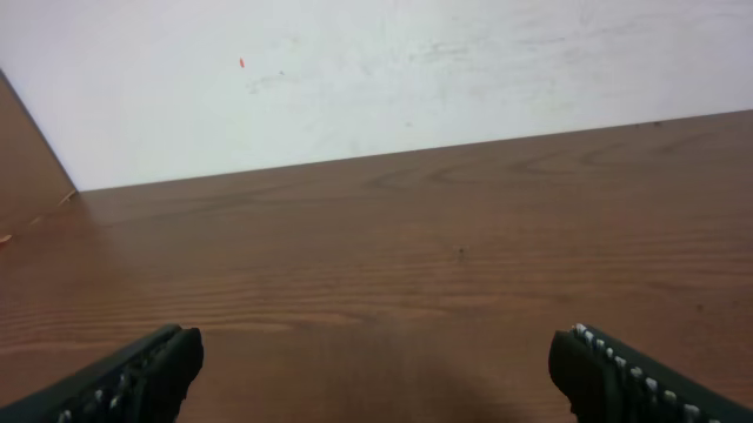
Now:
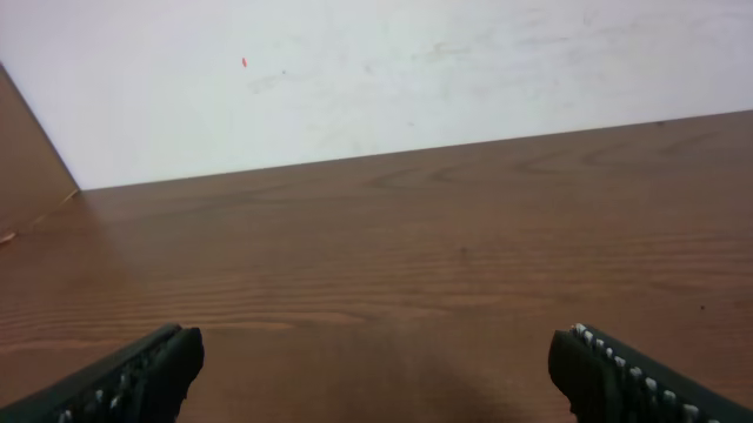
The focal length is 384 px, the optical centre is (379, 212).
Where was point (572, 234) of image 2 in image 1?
[570, 234]
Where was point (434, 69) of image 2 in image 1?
[432, 70]
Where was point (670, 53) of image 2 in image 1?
[667, 53]
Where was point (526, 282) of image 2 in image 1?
[524, 282]
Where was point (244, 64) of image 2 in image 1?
[241, 64]
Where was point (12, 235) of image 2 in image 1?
[8, 237]
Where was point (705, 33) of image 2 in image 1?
[702, 33]
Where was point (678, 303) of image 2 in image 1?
[675, 303]
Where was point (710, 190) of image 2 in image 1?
[707, 190]
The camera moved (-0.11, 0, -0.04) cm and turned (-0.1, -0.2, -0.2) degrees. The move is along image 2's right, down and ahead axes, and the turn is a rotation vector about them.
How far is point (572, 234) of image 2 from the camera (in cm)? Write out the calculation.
Match in image 1: (570, 234)
Lens distortion: small
Corrected for the turn = (570, 234) rotated by (0.1, 0.2, 0.2) degrees = (572, 234)
Parallax in x = 572 - 572 = 0 px, too small to triangulate
Depth ≈ 38.3 cm
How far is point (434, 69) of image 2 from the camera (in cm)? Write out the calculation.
Match in image 1: (432, 70)
Lens distortion: small
Corrected for the turn = (432, 70) rotated by (0.1, 0.2, 0.2) degrees = (434, 69)
Parallax in x = 434 - 434 = 0 px, too small to triangulate
Depth ≈ 54.6 cm
